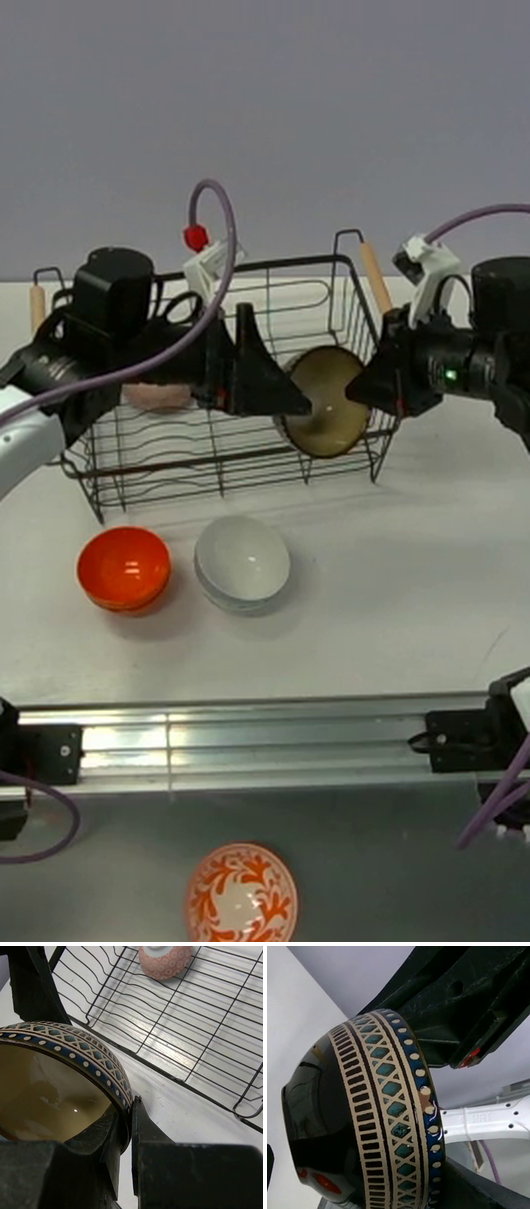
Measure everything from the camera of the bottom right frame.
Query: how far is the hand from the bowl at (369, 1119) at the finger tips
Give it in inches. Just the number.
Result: 1.8
